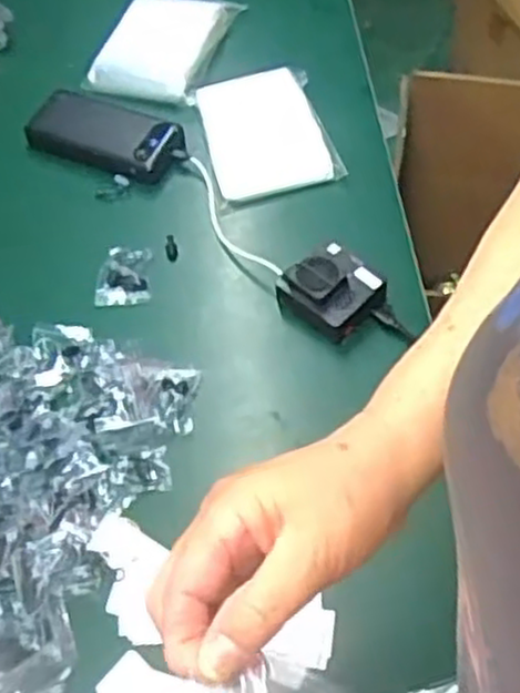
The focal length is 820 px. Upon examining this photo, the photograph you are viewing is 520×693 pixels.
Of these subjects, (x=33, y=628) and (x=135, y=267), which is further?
(x=135, y=267)

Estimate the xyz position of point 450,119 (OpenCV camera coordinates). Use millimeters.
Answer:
(272, -324, 1136)

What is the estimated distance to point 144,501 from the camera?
67.7 cm

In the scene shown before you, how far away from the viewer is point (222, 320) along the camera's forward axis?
0.771 metres

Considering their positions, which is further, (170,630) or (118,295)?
(118,295)

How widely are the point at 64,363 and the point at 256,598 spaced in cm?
43.6

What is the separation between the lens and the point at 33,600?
633 mm

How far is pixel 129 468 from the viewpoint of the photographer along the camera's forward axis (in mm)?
682

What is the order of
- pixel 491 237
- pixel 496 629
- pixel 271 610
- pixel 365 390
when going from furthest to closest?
1. pixel 365 390
2. pixel 491 237
3. pixel 271 610
4. pixel 496 629

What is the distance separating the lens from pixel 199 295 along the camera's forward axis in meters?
0.787

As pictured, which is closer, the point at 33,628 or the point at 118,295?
the point at 33,628

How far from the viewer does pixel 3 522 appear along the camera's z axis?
65.0cm

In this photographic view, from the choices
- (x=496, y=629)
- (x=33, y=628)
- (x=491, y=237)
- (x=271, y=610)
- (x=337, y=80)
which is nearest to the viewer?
(x=496, y=629)

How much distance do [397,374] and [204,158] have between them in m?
0.529

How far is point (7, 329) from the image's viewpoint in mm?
757

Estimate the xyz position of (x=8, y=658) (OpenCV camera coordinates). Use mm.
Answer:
(-174, 216, 609)

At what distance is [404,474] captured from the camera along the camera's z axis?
35.9 centimetres

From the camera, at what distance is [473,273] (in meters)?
0.411

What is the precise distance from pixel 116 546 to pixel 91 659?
8.2 cm

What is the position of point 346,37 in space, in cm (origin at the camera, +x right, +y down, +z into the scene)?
(10.0, -35.8, 92.5)

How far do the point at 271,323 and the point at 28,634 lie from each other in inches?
12.66

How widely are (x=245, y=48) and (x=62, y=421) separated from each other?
1.572ft

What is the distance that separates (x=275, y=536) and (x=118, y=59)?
0.719 m
